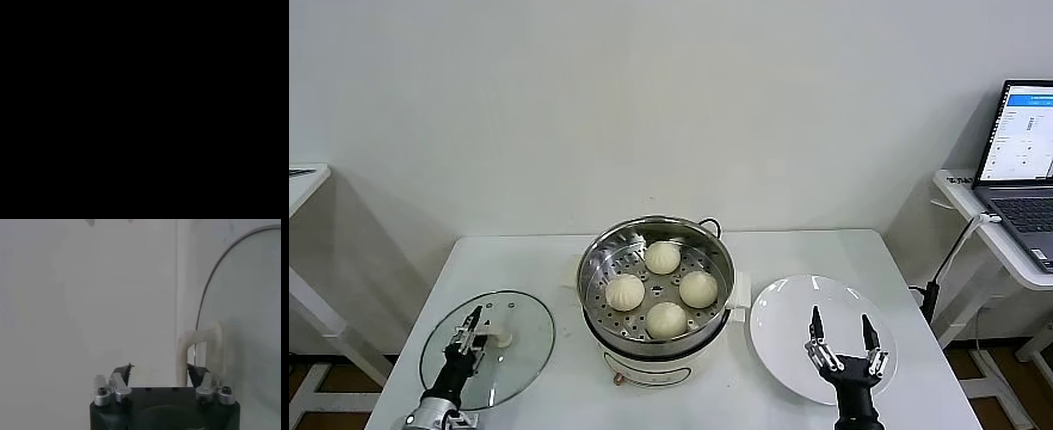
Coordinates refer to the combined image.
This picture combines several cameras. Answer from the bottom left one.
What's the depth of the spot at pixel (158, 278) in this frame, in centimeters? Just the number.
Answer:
55.2
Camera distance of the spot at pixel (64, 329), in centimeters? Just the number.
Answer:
54.5
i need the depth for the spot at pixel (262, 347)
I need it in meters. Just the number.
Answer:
0.173
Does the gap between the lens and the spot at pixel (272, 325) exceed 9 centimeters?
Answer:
Yes
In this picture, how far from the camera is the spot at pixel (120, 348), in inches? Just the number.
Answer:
21.8
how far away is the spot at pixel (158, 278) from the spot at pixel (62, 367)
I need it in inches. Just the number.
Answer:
14.8
